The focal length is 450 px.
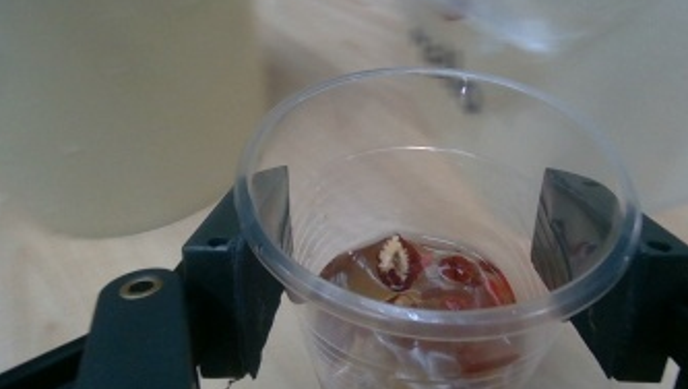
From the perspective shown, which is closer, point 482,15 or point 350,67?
point 482,15

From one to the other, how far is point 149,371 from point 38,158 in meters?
0.153

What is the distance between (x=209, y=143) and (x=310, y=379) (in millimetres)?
105

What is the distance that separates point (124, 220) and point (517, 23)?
0.577 feet

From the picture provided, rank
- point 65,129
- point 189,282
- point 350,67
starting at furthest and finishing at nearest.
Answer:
point 350,67 → point 65,129 → point 189,282

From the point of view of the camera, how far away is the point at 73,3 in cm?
13.7

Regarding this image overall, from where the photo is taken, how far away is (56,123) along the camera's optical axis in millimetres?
161

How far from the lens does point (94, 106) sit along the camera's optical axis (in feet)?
0.525

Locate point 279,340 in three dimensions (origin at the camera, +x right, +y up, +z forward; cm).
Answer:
(-2.3, -5.2, 16.4)

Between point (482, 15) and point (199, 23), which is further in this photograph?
point (199, 23)

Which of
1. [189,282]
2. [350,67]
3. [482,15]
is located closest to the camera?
[189,282]

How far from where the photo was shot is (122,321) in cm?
6.3

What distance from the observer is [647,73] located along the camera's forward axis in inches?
5.07

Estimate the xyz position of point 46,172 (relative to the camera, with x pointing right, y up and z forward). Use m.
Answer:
(-0.114, 0.009, 0.178)

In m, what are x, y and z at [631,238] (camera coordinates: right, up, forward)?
(0.046, -0.007, 0.070)

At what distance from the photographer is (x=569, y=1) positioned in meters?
0.115

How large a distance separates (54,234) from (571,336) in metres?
0.220

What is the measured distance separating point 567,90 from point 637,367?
0.089 meters

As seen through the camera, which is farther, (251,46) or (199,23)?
(251,46)

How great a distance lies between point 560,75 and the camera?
131 millimetres

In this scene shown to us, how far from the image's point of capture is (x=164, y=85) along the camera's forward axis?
0.169 m

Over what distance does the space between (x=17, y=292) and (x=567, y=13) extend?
0.224m

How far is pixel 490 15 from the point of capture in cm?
13.1
